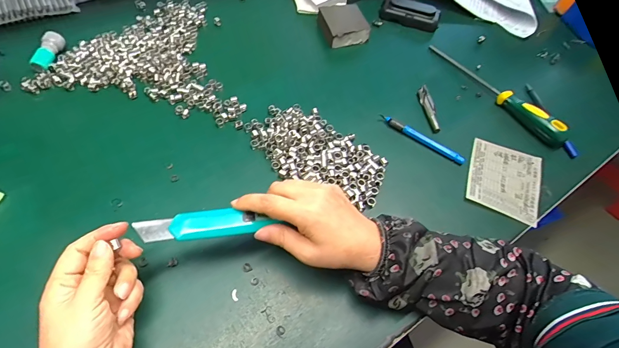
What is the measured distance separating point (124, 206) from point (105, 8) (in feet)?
1.274

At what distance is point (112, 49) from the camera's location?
19.14 inches

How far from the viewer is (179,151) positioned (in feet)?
1.332

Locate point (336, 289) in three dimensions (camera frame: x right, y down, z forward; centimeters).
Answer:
(2.8, 11.9, 33.5)

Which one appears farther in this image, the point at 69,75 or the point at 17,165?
the point at 69,75

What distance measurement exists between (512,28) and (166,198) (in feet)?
2.221

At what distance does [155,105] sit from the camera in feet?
1.452

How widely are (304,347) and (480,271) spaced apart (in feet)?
0.581

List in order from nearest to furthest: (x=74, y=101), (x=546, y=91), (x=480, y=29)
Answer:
(x=74, y=101) < (x=546, y=91) < (x=480, y=29)

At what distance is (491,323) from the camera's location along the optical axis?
0.963ft

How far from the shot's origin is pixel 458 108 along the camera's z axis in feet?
1.728

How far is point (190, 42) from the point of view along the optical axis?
508mm

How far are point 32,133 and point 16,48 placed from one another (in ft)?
0.597

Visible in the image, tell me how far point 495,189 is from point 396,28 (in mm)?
348

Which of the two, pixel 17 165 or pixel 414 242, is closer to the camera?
pixel 414 242

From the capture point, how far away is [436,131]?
1.499 feet

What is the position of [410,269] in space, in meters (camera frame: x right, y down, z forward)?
(0.087, 0.082, 0.280)

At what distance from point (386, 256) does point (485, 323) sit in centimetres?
11.5

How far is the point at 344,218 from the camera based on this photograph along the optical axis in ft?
0.949

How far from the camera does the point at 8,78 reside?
0.446m

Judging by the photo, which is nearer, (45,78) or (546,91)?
(45,78)

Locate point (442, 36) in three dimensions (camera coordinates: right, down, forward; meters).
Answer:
(0.279, -0.290, 0.679)

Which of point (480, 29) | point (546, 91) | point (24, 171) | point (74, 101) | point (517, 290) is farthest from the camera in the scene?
point (480, 29)
